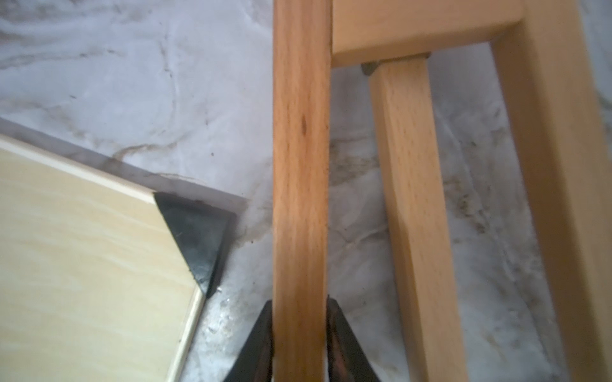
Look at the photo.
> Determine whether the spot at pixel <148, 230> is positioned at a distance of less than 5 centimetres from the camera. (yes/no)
no
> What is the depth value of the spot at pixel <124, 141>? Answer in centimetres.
roughly 9.5 centimetres
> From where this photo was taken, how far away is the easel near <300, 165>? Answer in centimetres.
roughly 7.2 centimetres
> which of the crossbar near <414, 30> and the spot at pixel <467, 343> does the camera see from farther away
the spot at pixel <467, 343>
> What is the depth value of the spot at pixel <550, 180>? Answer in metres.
roughly 0.073 metres
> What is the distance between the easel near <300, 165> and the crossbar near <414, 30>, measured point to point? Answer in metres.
roughly 0.056 metres
